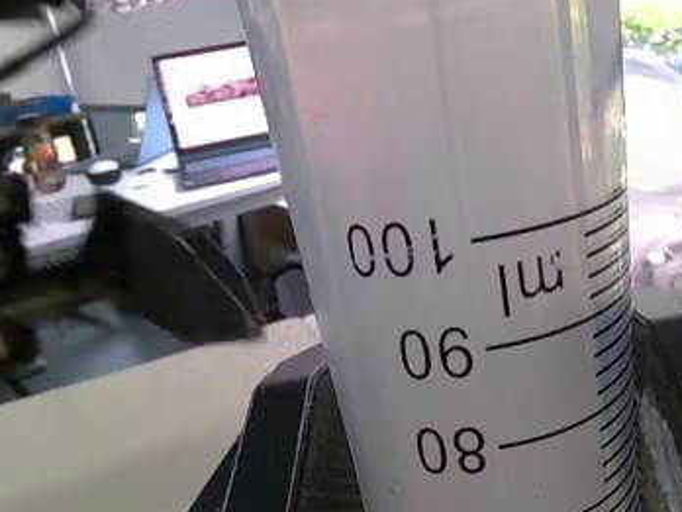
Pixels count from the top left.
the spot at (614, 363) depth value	7.3 centimeters
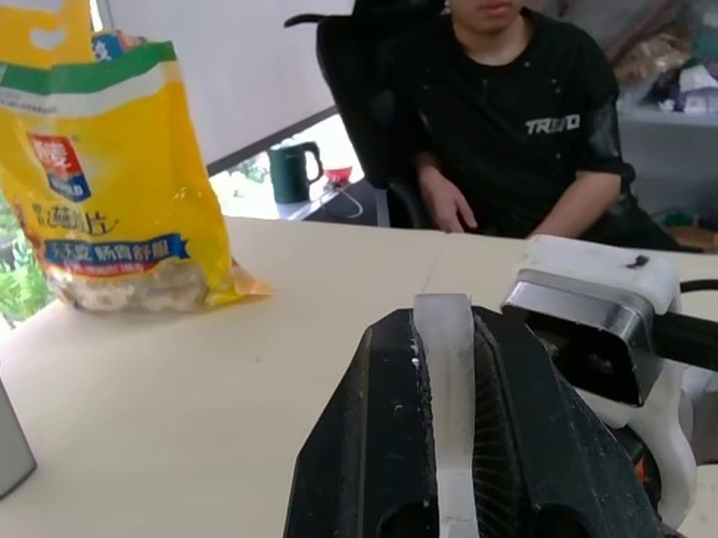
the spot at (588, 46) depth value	100.3 centimeters
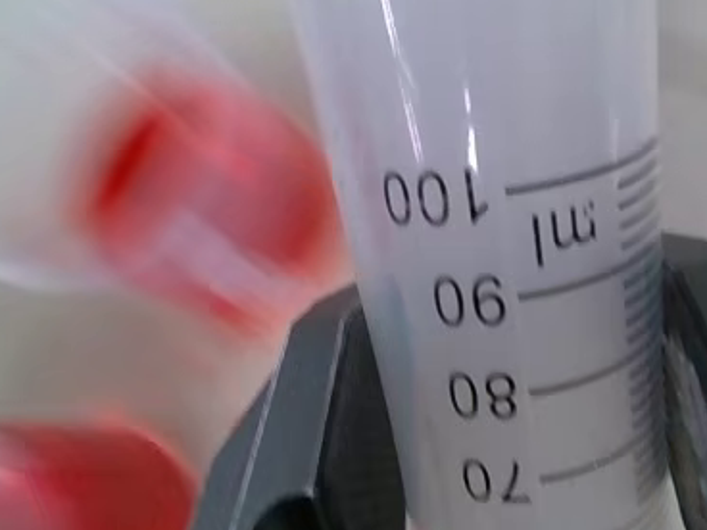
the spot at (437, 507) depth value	8.4 centimeters
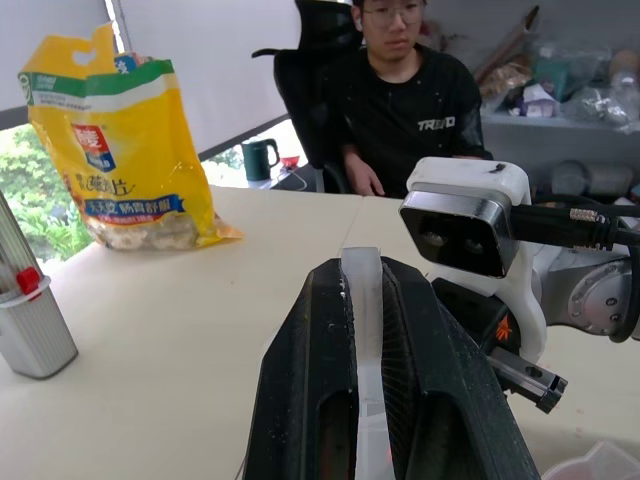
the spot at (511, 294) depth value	18.1 centimeters
